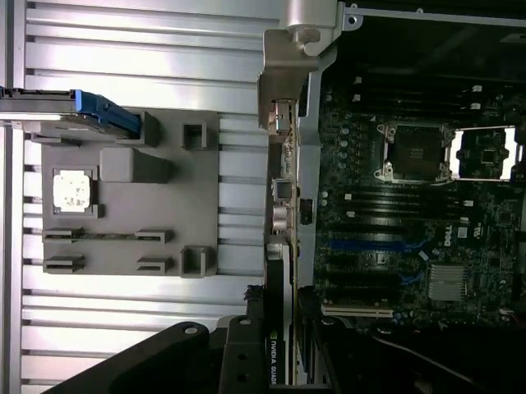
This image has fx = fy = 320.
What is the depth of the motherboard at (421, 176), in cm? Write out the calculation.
Physical size ≈ 30.7 cm
Endpoints: (417, 326), (424, 80)
Apparent size = √((424 − 417)² + (326 − 80)²) = 246 px
Depth = focal length × physical size ÷ apparent size = 320 × 30.7 ÷ 246 = 39.9 cm
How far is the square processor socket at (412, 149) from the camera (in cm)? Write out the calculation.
Physical size ≈ 7.3 cm
Endpoints: (411, 183), (414, 123)
Apparent size = √((414 − 411)² + (183 − 123)²) = 60 px
Depth = focal length × physical size ÷ apparent size = 320 × 7.3 ÷ 60 = 38.9 cm
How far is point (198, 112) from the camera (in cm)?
40.1
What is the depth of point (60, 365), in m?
0.420
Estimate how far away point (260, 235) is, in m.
0.414
